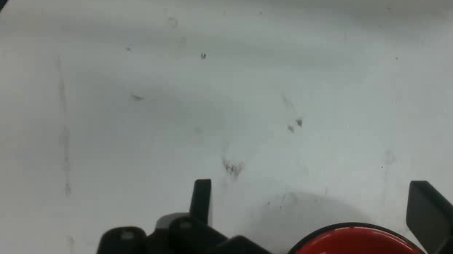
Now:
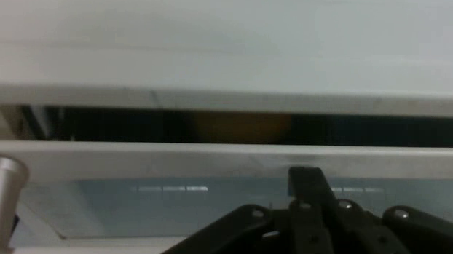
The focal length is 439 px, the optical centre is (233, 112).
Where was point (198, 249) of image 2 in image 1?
on the gripper
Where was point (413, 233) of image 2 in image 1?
out of view
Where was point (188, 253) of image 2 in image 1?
on the gripper
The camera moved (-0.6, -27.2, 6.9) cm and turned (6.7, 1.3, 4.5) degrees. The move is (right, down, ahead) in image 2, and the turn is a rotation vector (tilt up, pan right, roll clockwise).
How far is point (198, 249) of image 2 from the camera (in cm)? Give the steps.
In image 1: it moves with the camera, so can't triangulate
Depth ≈ 11.2 cm
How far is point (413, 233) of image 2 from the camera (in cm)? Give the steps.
In image 1: out of view, so can't triangulate
Depth ≈ 13.1 cm
